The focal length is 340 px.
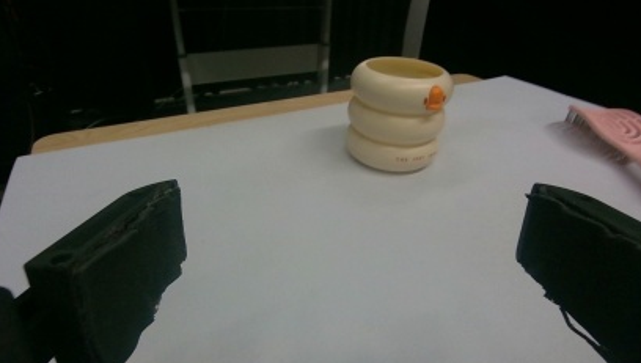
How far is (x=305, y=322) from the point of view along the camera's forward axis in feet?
0.69

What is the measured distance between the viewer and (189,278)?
0.23 metres

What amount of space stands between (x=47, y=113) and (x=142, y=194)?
5.651 ft

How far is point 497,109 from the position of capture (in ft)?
1.75

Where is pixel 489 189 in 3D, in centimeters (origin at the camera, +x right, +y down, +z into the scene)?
(17.1, 0.8, 34.5)

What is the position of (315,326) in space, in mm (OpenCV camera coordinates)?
(-3, 89, 208)

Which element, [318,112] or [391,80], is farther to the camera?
[318,112]

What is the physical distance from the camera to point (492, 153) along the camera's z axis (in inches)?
16.23

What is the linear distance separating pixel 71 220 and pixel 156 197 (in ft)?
0.85

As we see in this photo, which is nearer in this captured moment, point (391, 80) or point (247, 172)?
point (391, 80)

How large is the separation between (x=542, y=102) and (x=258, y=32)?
1.48 metres

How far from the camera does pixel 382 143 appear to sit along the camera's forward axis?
344 millimetres

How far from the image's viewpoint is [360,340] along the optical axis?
0.663ft

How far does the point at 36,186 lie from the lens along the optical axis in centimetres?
31.0

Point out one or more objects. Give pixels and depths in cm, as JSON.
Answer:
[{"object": "cup", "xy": [398, 113], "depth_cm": 32.3}]

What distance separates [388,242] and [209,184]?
0.18 meters

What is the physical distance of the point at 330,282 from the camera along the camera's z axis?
9.33 inches

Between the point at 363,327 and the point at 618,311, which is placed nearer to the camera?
the point at 618,311
